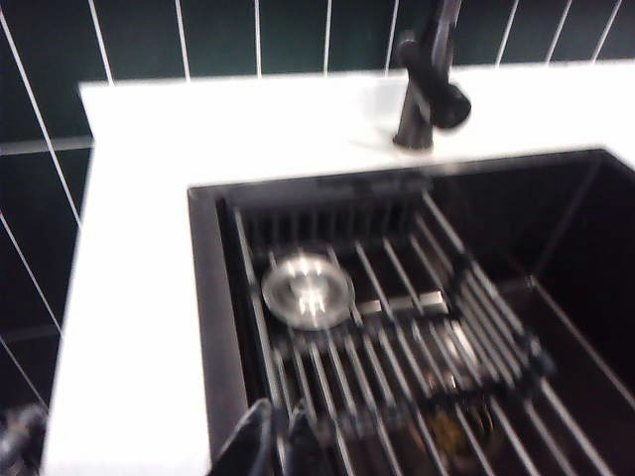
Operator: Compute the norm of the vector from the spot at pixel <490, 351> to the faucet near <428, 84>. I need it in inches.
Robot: 9.5
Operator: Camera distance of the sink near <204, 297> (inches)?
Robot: 13.0
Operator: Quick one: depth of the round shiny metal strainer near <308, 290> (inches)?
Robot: 16.3
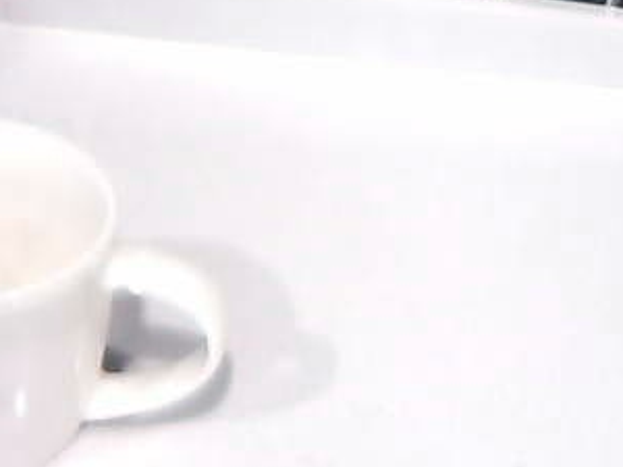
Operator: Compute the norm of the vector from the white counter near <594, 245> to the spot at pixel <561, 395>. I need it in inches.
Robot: 4.4
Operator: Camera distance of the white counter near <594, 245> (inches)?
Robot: 18.8
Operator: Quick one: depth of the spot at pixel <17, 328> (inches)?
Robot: 10.8
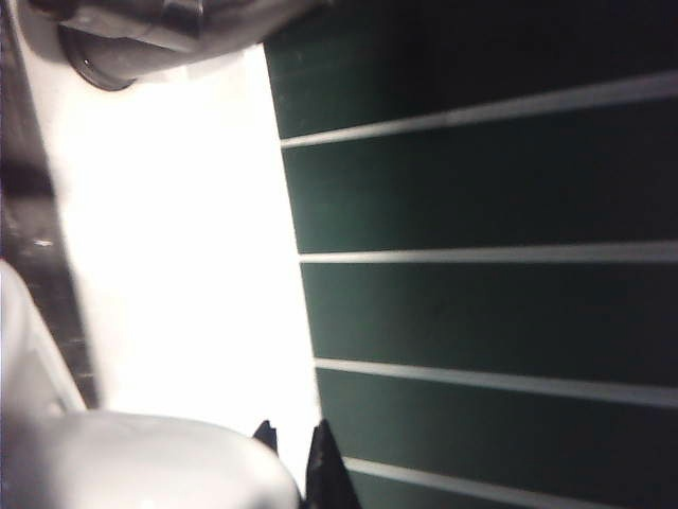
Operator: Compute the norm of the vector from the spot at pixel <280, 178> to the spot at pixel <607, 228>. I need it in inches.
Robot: 7.7
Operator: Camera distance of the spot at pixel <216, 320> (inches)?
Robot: 13.4
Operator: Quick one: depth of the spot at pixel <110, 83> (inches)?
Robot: 10.4
